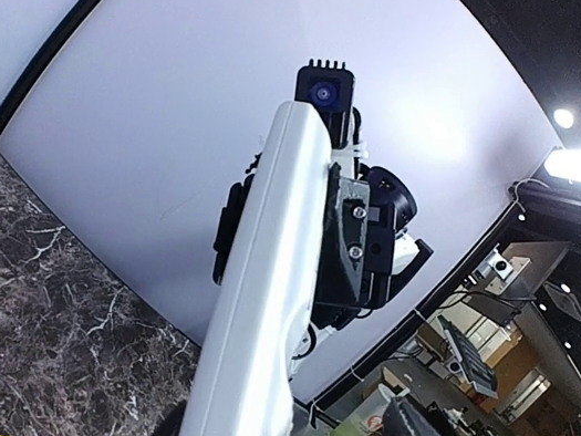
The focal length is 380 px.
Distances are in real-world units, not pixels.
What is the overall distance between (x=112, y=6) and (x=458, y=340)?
1.038 m

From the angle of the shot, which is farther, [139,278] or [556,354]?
[556,354]

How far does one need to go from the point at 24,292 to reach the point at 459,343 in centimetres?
80.6

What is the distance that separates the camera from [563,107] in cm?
224.7

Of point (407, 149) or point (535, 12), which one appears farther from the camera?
point (535, 12)

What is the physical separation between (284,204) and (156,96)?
71.2cm

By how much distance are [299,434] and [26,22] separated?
1.017 m

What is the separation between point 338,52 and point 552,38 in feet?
7.360

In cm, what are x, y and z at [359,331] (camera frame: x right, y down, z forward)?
(15.4, 25.3, 81.6)

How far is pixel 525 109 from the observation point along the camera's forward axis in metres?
0.745

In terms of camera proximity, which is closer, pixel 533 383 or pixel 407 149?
pixel 407 149

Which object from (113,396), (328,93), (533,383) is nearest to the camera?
(328,93)

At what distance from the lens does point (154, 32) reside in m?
0.693

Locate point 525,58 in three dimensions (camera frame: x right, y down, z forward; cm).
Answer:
(165.5, -112.0, 216.1)

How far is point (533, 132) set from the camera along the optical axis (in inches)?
29.74

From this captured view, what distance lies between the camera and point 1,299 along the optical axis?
40.4 cm

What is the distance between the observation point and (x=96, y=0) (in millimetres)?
660

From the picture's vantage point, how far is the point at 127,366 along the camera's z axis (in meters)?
0.522

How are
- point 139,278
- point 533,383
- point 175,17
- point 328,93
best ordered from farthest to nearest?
point 533,383 → point 139,278 → point 175,17 → point 328,93

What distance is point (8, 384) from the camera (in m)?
0.320

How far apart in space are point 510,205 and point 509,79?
0.292 meters

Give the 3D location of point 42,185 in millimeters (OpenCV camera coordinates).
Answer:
(-562, -74, 734)

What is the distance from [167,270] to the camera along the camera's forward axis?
77.7cm
